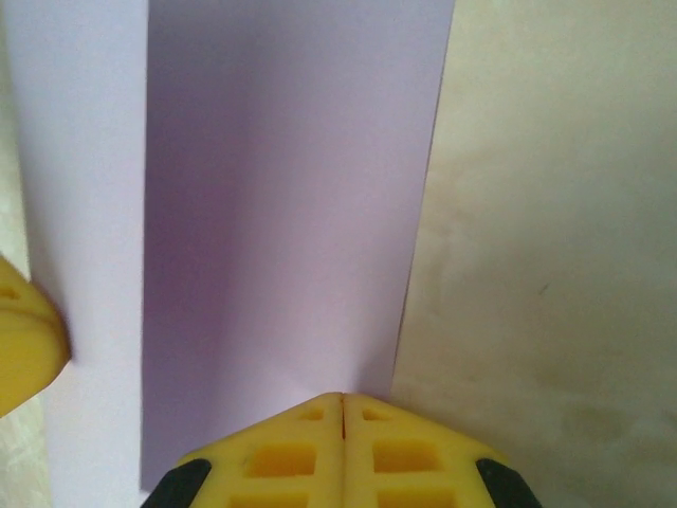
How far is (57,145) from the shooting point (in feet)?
0.509

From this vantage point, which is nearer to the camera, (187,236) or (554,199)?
(554,199)

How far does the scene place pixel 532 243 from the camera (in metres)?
0.069

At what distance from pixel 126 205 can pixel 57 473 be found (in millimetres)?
176

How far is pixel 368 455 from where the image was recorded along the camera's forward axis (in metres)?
0.066

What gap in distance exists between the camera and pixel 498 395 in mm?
77

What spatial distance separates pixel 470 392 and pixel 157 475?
13.4 centimetres

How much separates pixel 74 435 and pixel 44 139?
13.7cm

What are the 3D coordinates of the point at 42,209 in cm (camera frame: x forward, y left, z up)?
(17.2, 12.4, 2.1)

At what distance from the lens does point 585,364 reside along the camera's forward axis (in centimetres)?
6.7

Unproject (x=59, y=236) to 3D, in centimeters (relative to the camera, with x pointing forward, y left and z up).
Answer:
(16.7, 11.3, 0.9)

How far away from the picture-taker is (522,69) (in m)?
0.065

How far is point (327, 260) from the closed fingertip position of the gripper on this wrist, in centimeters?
3.5

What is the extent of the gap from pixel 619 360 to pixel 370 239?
0.048 m

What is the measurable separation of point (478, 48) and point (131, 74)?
102mm

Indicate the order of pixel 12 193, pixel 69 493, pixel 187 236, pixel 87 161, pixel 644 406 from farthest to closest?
pixel 69 493 > pixel 12 193 > pixel 87 161 > pixel 187 236 > pixel 644 406

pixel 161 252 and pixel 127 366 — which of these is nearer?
pixel 161 252

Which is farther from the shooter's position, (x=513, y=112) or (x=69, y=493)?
(x=69, y=493)

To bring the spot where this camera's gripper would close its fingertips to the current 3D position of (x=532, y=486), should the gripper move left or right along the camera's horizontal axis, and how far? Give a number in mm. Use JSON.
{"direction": "right", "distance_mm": 35}

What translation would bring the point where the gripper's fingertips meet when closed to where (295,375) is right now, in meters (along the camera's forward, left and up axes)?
(0.012, 0.012, 0.006)

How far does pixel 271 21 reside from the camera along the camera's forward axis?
0.297 feet

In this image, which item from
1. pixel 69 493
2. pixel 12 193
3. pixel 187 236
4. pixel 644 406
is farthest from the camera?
pixel 69 493

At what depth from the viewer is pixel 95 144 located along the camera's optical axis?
140 millimetres

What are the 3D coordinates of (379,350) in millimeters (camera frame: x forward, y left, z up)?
(90, -9, -20)

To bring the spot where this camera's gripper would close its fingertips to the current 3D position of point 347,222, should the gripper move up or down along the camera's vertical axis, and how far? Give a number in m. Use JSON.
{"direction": "up", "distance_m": 0.043}

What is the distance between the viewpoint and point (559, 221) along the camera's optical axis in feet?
0.216

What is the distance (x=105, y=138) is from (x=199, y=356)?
3.07 inches
